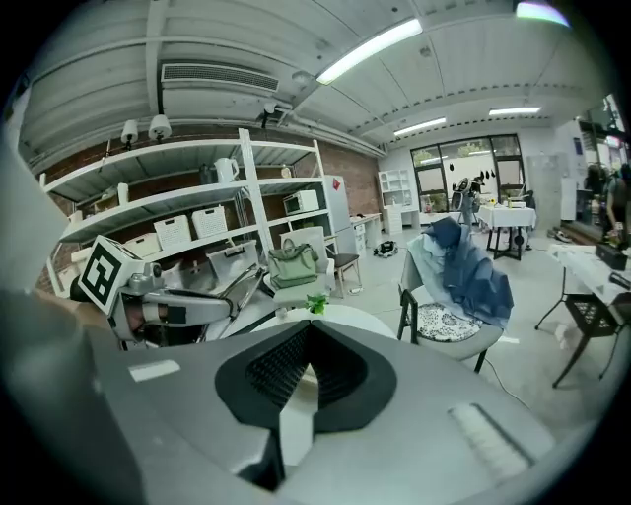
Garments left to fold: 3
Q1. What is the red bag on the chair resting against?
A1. The bag is green, not red.

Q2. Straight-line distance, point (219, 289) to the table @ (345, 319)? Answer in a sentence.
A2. It comes to 112 centimeters.

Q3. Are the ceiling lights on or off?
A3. Switched on.

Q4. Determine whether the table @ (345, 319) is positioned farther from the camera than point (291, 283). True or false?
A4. false

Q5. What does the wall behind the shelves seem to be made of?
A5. It seems to be made of brick.

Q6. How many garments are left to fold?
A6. There are 3 garments left to fold.

